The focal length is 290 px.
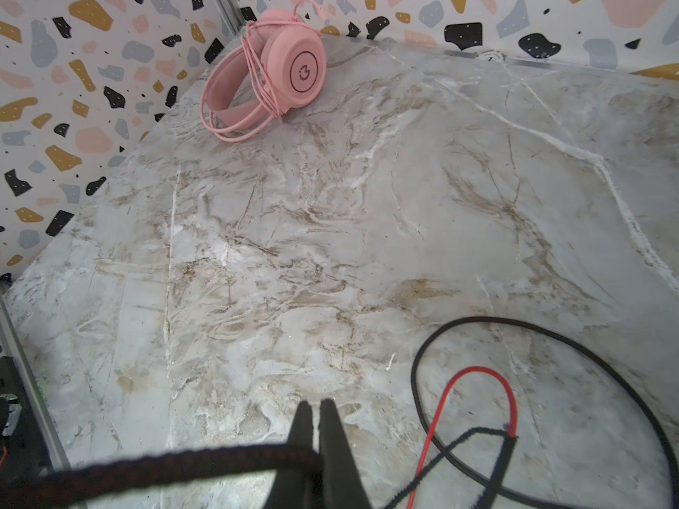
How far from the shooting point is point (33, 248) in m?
0.533

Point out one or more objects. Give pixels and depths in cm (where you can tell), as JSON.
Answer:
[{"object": "pink headset", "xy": [267, 79], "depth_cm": 40.3}, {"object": "braided cable", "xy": [180, 462]}]

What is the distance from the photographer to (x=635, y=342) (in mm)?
251

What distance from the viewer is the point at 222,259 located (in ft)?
1.249

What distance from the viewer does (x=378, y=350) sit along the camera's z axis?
29.0 centimetres

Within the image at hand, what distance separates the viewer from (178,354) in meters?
0.339

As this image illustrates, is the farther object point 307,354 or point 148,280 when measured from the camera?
point 148,280

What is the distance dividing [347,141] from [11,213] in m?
0.640

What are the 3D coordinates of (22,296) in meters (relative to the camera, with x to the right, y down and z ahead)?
(-0.551, 0.068, 0.452)

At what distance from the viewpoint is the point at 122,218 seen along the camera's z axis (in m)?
0.469

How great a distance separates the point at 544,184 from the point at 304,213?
27.0cm

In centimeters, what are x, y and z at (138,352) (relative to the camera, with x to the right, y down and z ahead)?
(-26.2, 12.0, 35.3)

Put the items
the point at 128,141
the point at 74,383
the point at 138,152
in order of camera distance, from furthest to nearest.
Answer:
the point at 128,141
the point at 138,152
the point at 74,383

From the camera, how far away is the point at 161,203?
46.0cm

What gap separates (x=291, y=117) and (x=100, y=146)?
0.434 meters

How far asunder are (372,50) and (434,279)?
39.1 cm

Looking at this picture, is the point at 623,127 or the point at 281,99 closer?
the point at 623,127

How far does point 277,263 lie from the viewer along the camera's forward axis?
0.358 m
